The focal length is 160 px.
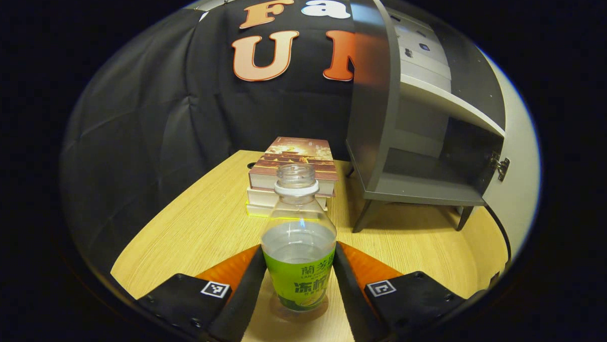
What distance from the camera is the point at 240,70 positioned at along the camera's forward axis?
578 millimetres

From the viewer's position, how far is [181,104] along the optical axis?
0.572m

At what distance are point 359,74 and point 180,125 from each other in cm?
80.5

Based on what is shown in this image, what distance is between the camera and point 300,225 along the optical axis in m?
0.113

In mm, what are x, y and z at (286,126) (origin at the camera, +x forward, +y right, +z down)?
(688, -73, -223)

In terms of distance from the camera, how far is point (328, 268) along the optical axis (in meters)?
0.115

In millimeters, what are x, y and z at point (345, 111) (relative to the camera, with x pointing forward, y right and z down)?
(601, 174, -276)

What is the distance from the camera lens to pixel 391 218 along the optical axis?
1.131 feet

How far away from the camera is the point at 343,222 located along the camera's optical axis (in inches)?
13.29

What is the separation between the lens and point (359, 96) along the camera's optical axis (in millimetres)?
345

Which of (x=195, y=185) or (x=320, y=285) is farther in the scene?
(x=195, y=185)

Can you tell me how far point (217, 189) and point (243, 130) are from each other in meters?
0.440

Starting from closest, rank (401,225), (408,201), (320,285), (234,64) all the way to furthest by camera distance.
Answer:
(320,285) < (408,201) < (401,225) < (234,64)

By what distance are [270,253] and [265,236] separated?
0.017m

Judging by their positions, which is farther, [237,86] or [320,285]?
[237,86]

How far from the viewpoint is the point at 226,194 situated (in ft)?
1.310

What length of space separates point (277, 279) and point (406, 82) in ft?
0.975
